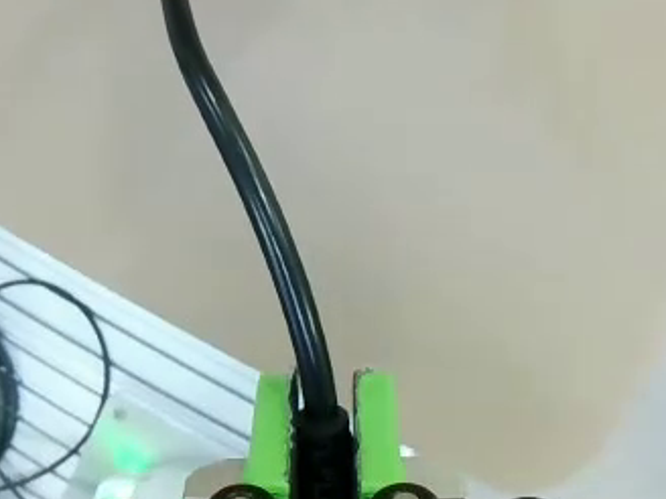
Q1. Is the spot at (281, 27) in front of the spot at (128, 471), as seen from the camera? Return a boolean.
A1. true

Q2. Can you tell how far the spot at (250, 13) is from the camera (m)? Just the number.
A2. 0.401

Q3. How far is the spot at (281, 27) to the spot at (348, 337) (m)? Just the number.
A3. 0.181

Q4. How far from the camera would you say the spot at (419, 7) is (m)? Just the number.
A4. 0.399

Q5. As seen in the photo, which lies farther from the camera: the spot at (228, 406) or the spot at (348, 337)?
A5. spot at (228, 406)

